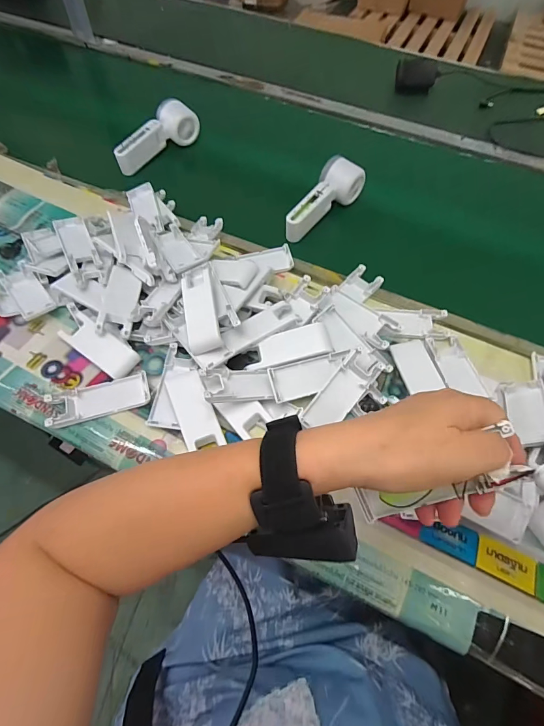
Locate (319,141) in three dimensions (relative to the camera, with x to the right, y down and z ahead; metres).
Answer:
(0.097, -0.446, 0.754)

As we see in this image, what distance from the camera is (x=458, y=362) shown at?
44.0 centimetres

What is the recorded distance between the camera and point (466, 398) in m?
0.220

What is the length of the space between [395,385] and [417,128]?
22.76 inches

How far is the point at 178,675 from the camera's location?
404 millimetres

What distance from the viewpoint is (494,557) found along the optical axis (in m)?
0.346

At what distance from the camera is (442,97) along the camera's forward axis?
2.894 ft

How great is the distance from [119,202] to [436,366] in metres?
0.529

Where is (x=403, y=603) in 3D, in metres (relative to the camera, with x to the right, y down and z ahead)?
(0.115, 0.210, 0.327)

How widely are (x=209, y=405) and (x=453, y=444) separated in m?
0.256

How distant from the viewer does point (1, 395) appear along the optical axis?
420mm

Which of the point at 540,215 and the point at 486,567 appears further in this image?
the point at 540,215

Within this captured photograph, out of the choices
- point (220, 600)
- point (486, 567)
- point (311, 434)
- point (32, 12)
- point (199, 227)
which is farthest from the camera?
point (32, 12)

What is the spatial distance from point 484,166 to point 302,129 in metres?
0.350

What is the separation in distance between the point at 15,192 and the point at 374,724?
817 mm

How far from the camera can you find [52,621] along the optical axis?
0.183 metres

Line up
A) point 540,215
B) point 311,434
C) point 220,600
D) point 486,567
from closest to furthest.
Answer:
1. point 311,434
2. point 486,567
3. point 220,600
4. point 540,215

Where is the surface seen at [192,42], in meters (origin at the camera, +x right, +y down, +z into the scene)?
(-0.218, -0.881, 1.028)

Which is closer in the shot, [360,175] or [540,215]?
[360,175]

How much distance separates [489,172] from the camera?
0.687m

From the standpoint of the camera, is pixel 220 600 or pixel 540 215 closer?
pixel 220 600

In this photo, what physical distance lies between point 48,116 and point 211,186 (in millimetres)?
386

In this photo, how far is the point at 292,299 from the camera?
47.2 centimetres
